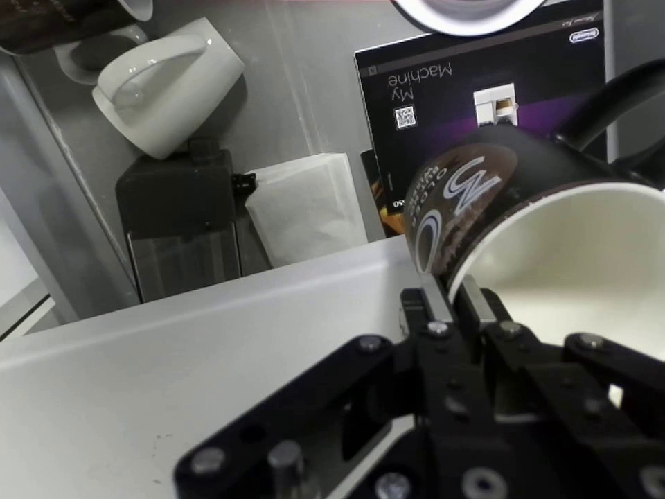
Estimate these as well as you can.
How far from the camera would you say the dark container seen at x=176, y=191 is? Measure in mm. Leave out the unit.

375

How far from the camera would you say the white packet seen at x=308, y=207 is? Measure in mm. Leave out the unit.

430

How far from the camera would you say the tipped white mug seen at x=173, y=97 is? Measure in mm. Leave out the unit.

359

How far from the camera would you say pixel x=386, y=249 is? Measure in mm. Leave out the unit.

281

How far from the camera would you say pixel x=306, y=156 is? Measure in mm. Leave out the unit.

440

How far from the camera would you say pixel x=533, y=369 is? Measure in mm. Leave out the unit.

100

